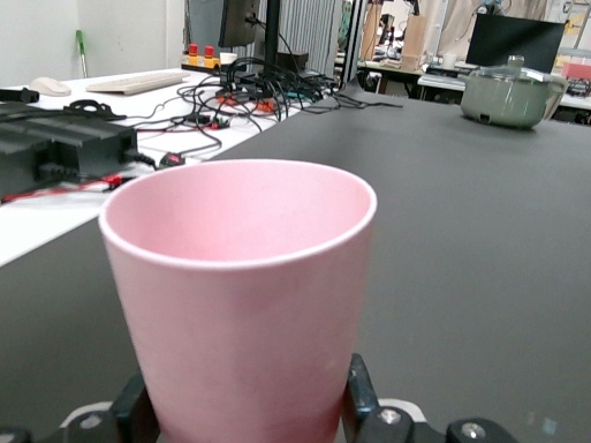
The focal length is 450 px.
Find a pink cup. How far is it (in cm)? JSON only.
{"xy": [224, 325], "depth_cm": 9.1}
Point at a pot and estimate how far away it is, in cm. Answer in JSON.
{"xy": [510, 95], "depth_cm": 127.5}
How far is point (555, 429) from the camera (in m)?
0.28
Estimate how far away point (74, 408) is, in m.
0.26
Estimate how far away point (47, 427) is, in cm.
24.5
